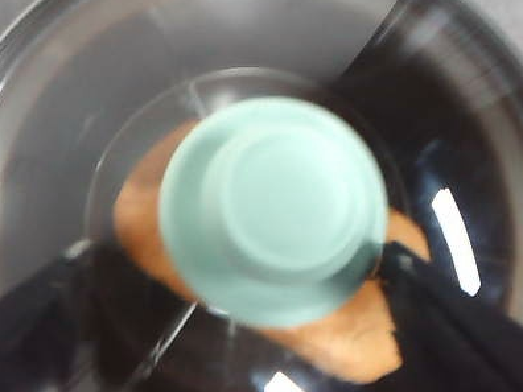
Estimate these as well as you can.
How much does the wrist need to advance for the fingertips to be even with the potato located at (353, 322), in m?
0.022 meters
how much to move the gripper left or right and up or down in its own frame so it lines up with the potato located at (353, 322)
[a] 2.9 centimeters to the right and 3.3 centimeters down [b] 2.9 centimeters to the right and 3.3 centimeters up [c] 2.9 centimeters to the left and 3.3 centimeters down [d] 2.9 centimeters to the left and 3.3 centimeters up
a
